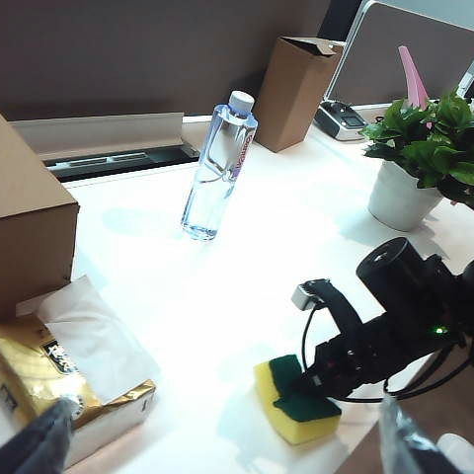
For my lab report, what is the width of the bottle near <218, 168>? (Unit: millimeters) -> Roughly 60 mm.
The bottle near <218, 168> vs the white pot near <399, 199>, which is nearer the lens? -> The bottle.
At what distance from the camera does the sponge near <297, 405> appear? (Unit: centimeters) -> Roughly 49.0 cm.
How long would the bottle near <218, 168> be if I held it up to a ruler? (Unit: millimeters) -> Roughly 235 mm.
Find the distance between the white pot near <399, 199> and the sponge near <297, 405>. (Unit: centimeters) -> Roughly 55.2 cm.
